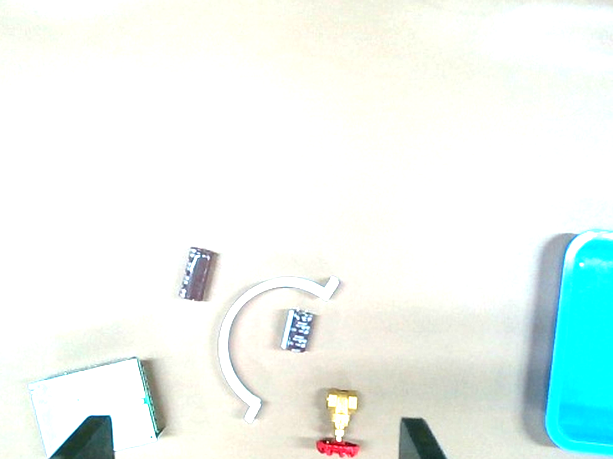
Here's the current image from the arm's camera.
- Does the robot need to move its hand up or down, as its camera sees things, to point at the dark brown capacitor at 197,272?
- up
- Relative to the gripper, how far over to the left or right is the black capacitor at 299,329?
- right by 2.5 centimetres
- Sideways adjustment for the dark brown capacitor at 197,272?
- left by 9.6 centimetres
